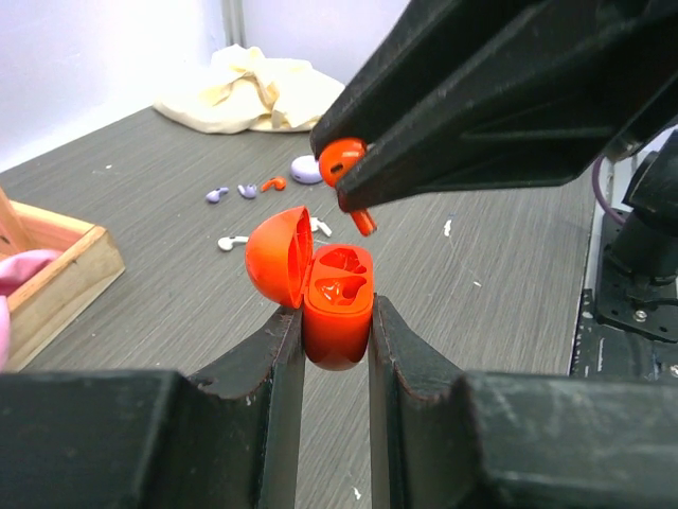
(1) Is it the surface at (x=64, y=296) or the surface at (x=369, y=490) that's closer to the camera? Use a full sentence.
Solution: Of the surface at (x=64, y=296) and the surface at (x=369, y=490), the camera is closer to the surface at (x=369, y=490).
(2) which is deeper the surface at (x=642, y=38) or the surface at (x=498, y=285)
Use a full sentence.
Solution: Between the surface at (x=642, y=38) and the surface at (x=498, y=285), the object deeper in the scene is the surface at (x=498, y=285).
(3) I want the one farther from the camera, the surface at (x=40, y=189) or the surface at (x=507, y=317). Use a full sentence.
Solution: Of the pair the surface at (x=40, y=189) and the surface at (x=507, y=317), the one farther out is the surface at (x=40, y=189).
